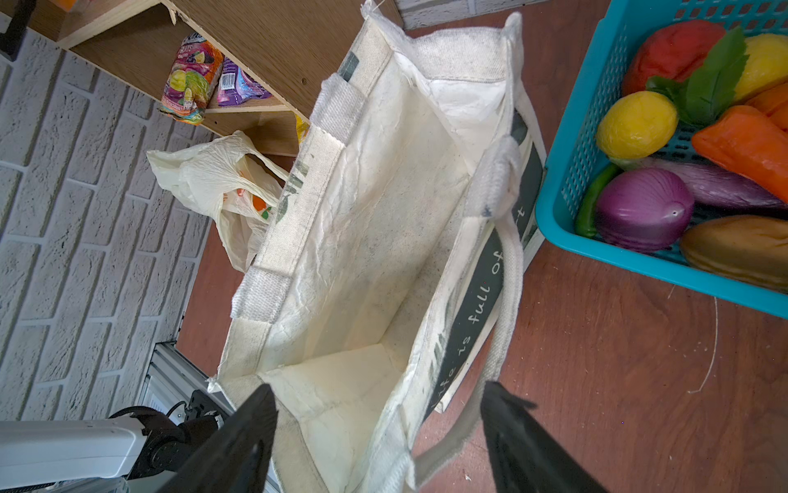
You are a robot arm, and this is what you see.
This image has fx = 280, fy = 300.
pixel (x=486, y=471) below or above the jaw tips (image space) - below
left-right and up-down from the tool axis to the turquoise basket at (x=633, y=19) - right: 24.9 cm and up: 14.4 cm
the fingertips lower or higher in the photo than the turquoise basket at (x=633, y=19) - lower
